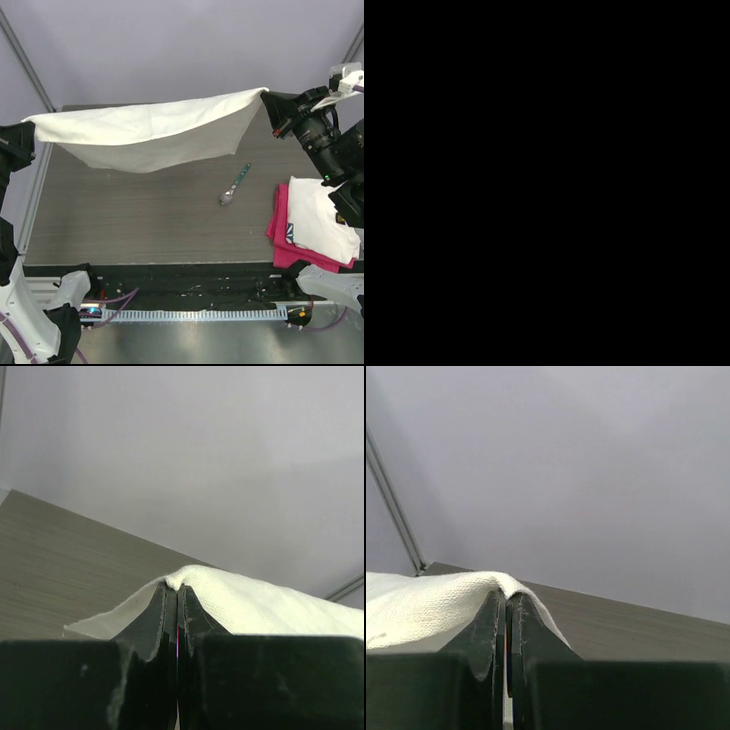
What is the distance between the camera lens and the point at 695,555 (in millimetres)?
718

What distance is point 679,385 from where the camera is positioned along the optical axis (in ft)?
1.836

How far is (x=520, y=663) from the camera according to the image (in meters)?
0.079

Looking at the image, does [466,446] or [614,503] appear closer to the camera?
[614,503]

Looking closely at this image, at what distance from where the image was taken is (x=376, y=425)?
0.869m

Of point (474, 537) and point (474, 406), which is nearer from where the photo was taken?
point (474, 406)

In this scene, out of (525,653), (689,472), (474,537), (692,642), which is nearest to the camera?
(525,653)

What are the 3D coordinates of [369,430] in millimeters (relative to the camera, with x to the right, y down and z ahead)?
(-436, -287, 883)

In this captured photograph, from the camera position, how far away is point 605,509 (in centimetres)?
74.0

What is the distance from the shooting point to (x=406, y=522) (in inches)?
40.92

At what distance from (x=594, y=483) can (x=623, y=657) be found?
345 millimetres

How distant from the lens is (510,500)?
2.719 ft

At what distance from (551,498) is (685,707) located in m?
0.754

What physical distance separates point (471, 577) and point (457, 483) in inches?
29.43

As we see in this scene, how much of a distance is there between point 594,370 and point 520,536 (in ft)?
1.332

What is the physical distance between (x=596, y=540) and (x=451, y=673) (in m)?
0.766

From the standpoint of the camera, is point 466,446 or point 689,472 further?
point 466,446

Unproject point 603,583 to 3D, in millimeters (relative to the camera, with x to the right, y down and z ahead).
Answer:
(125, 81, 863)

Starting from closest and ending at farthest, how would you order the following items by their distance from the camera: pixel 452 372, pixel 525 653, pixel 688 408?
pixel 525 653 < pixel 688 408 < pixel 452 372

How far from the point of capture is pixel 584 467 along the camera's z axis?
70.4 centimetres

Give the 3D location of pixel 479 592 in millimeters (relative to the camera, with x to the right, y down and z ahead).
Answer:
(-30, 19, 161)

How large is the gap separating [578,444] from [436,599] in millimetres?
564

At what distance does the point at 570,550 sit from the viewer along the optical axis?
843mm
